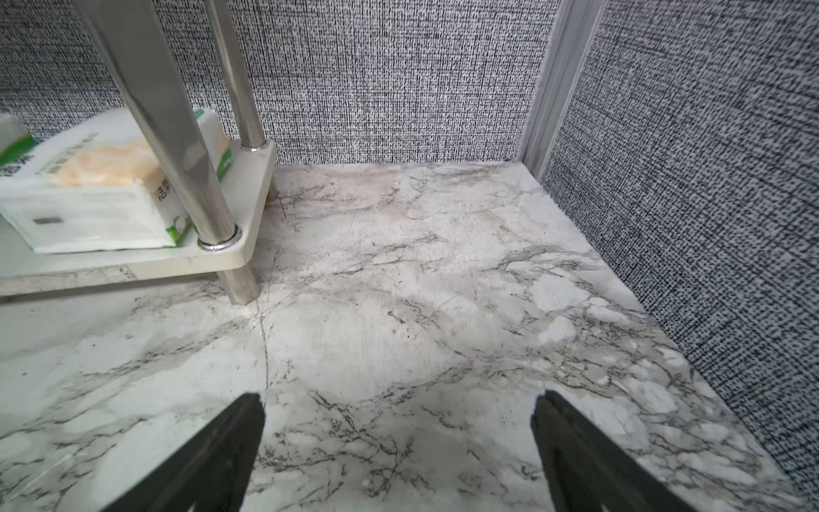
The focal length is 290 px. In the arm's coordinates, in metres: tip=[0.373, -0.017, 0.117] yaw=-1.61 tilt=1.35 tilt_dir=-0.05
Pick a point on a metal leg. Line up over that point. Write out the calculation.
Metal leg: pixel (177, 132)
Going straight down, the gripper lands at: (395, 501)
Offset right in the picture ≈ -0.133 m
Offset up in the picture ≈ 0.129 m
Picture right, in the arm's axes = (cos(yaw), sin(yaw)) = (cos(-1.61), sin(-1.61)) = (-0.039, -0.999)
Picture up, in the arm's axes = (-sin(yaw), cos(yaw)) = (0.999, -0.039)
Move = offset right · picture right + offset up · picture up = -0.133 · (-0.039, -0.999) + 0.129 · (0.999, -0.039) = (0.134, 0.128) m
Target = tip + move = (0.373, -0.017) + (0.134, 0.128) = (0.507, 0.111) m
Length of the move = √(0.134² + 0.128²) = 0.185 m
Lined up already (within 0.02 m)? 0.185 ≥ 0.02, so no
